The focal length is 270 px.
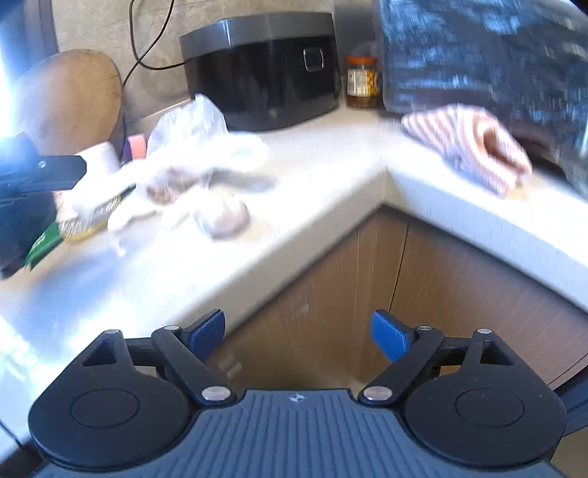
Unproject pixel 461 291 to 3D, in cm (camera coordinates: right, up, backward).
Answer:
(23.8, -6.5, -34.7)

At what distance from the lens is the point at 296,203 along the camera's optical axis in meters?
0.28

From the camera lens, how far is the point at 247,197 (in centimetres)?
30.2

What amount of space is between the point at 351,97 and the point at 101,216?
517 mm

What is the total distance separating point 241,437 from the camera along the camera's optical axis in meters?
0.04

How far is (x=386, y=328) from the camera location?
112mm

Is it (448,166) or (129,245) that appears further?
(448,166)

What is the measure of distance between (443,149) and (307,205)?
0.755ft

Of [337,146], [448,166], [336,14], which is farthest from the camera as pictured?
[336,14]

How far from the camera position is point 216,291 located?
0.679 ft

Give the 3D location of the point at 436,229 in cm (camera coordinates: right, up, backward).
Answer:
(18.1, 2.2, -32.8)

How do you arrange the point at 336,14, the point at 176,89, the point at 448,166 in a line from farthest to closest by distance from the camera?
1. the point at 176,89
2. the point at 336,14
3. the point at 448,166

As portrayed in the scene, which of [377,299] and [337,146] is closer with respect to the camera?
[337,146]

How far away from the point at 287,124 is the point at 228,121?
116 mm

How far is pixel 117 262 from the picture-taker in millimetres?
246

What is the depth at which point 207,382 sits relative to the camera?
6.0 cm

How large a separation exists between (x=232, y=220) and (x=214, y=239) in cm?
3.0

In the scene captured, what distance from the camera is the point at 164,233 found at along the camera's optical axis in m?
0.27

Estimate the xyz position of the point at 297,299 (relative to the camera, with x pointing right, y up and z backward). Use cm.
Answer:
(-0.1, -6.2, -32.1)

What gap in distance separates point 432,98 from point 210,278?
40.5 centimetres

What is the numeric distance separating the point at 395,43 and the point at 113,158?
0.47 meters

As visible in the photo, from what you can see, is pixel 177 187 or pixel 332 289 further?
pixel 332 289

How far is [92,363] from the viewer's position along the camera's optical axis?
63 millimetres
